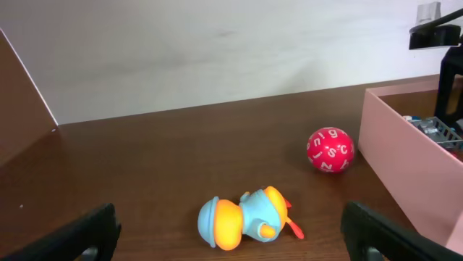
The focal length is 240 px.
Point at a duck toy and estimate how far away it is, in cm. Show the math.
Location: (256, 218)
Edge pixels: (197, 226), (287, 212)
Size in the image = sqrt((287 - 197)^2 + (226 - 212)^2) = 91 px
Real size ≈ 10.0 cm
Distance from the camera = focal length * real size / size in the image = 240 * 10.0 / 91 = 26.4 cm
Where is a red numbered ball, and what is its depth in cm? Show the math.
Location: (330, 144)
Edge pixels: (330, 127), (330, 172)
Size in the image = 172 - 127 = 45 px
Real size ≈ 6.2 cm
Distance from the camera = focal length * real size / size in the image = 240 * 6.2 / 45 = 33.1 cm
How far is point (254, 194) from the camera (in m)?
0.273
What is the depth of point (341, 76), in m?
0.591
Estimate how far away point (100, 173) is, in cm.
43.5
